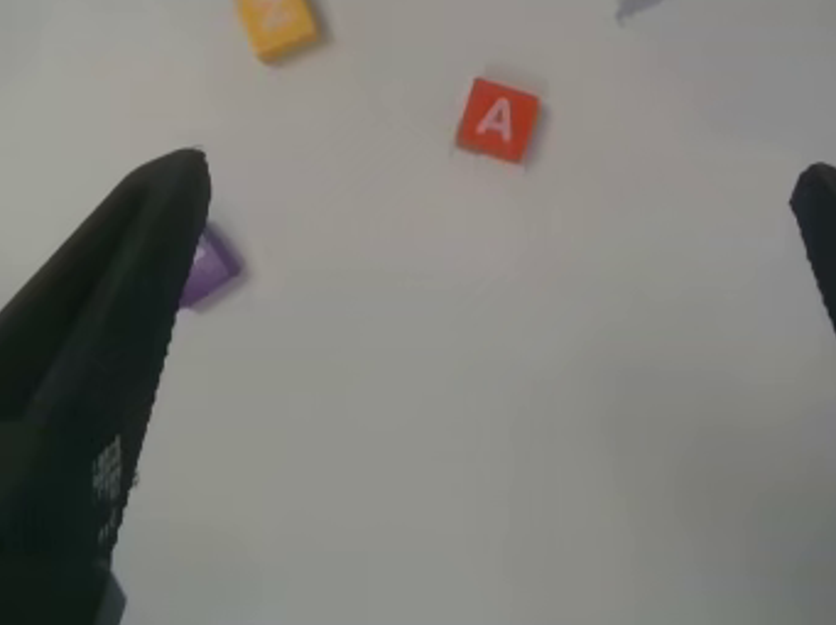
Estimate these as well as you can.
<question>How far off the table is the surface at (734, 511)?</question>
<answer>It's 0 cm up.</answer>
